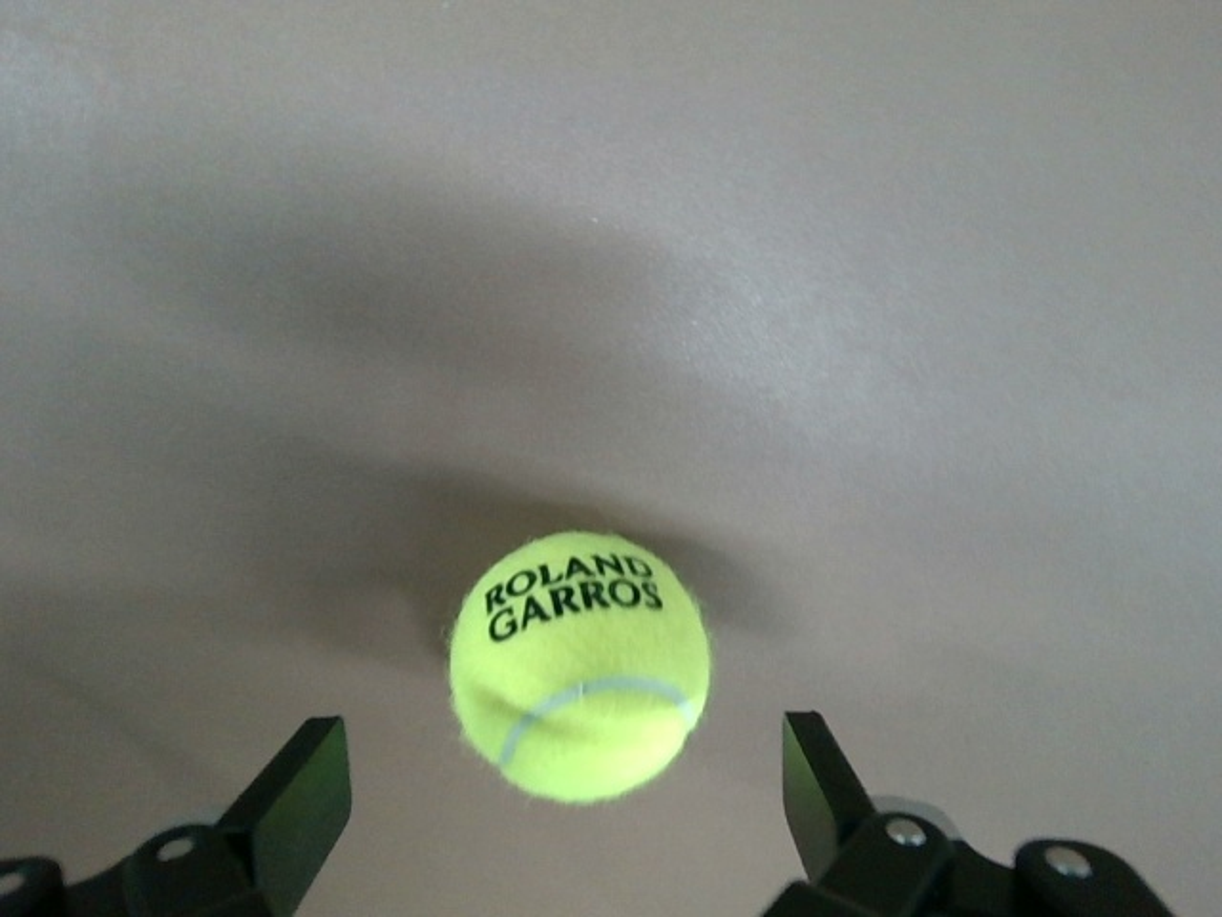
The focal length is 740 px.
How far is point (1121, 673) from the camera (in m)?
0.242
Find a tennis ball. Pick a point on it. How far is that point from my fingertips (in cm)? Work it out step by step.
Where the fingertips would meet: pixel (566, 730), depth ~ 16.4 cm
Tennis ball: pixel (579, 640), depth ~ 16.8 cm
Ahead = object depth - fingertip depth = 16.8 - 16.4 = 0.4 cm
Right of the fingertips ~ 0.3 cm
Down from the fingertips ~ -1.9 cm
Total distance = sqrt(ahead**2 + right**2 + down**2) = sqrt(0.4**2 + 0.3**2 + (-1.9)**2) = 2.0 cm
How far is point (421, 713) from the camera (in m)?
0.233
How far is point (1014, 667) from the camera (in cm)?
24.0
